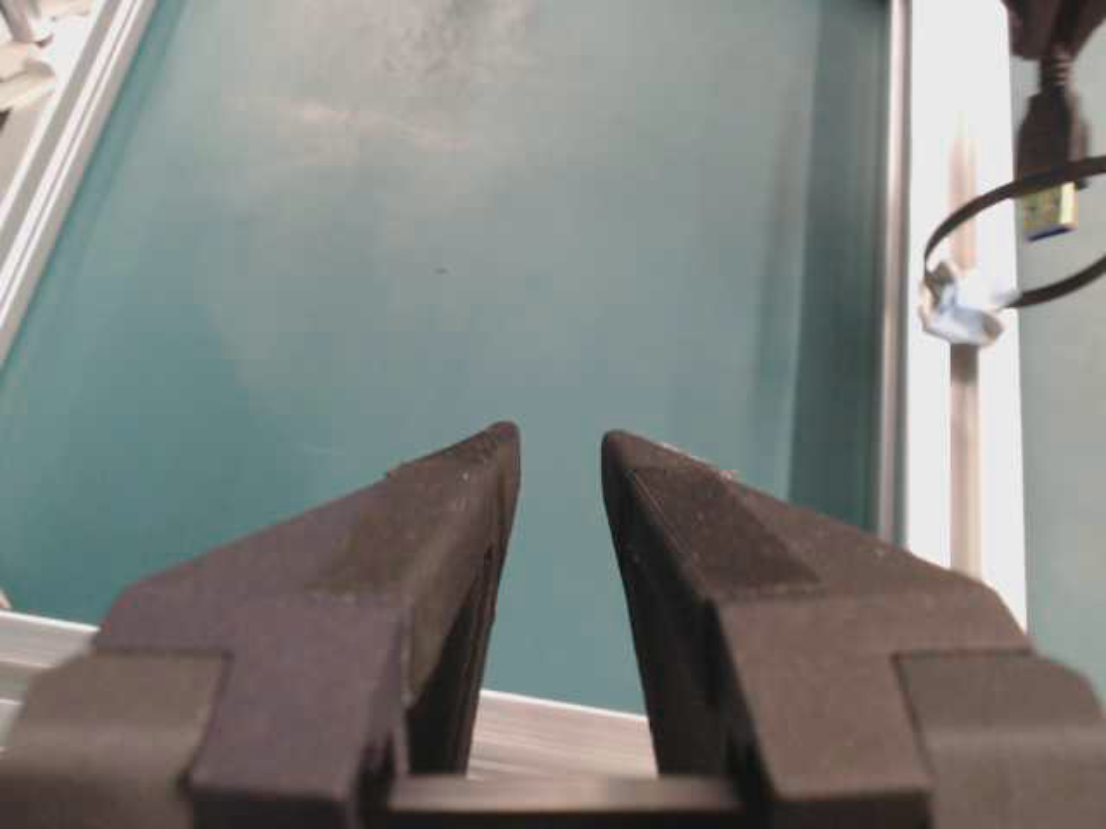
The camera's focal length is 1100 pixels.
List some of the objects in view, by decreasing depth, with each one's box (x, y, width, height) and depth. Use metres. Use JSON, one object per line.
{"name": "white plastic strip", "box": [0, 0, 156, 364], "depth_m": 0.305}
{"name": "white plastic strip", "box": [902, 0, 125, 623], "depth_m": 0.278}
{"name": "white plastic strip", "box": [0, 613, 657, 166], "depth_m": 0.244}

